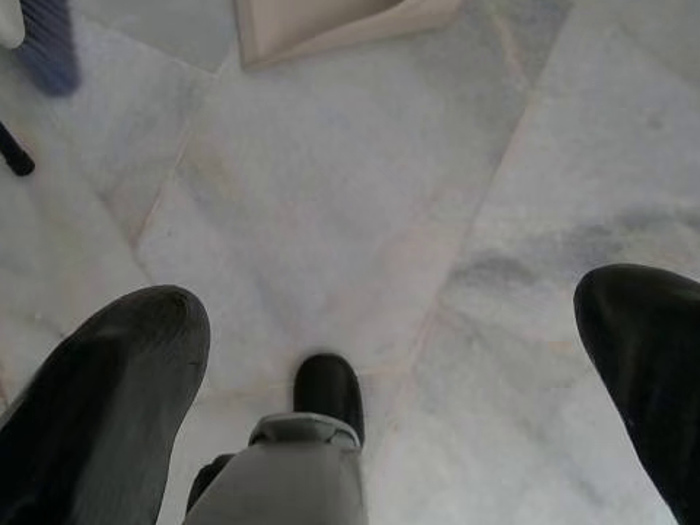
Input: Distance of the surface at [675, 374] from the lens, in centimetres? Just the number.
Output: 7.7
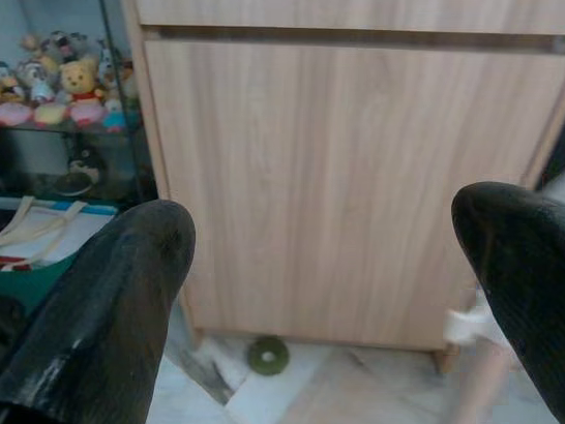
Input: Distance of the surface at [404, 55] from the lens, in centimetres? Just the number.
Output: 54.6
